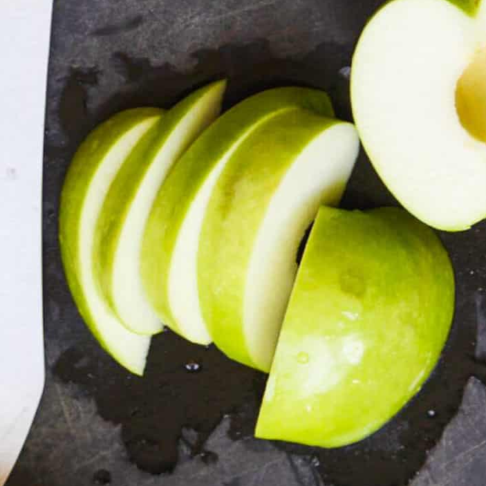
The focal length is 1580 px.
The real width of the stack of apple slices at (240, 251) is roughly 11 cm.
